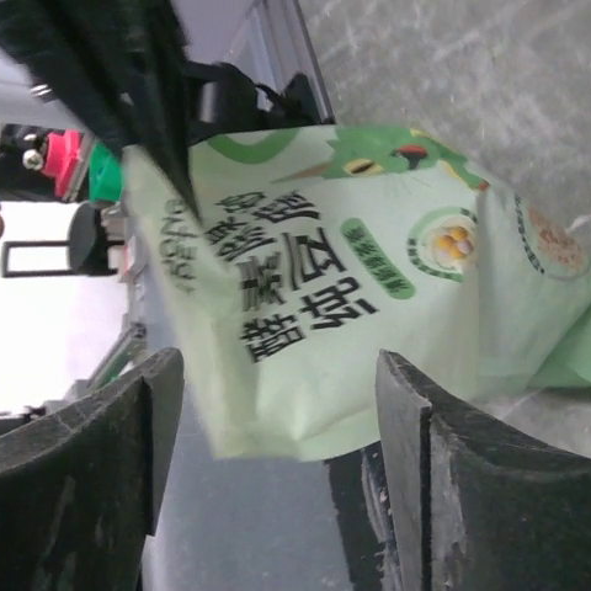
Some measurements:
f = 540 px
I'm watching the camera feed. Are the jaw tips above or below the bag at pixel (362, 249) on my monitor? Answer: below
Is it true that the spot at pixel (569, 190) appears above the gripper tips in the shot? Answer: yes
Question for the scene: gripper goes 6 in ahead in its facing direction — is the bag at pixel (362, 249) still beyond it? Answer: no
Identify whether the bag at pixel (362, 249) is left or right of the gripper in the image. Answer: right
